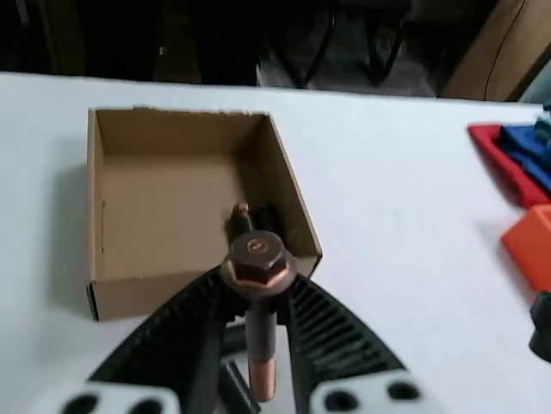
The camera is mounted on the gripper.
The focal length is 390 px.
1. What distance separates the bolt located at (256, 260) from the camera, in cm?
11.3 cm
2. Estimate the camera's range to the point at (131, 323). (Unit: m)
0.276 m
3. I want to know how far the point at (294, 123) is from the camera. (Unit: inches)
18.4 in
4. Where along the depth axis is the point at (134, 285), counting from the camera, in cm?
25.4 cm
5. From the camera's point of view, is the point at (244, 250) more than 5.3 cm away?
yes
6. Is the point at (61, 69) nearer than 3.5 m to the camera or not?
yes
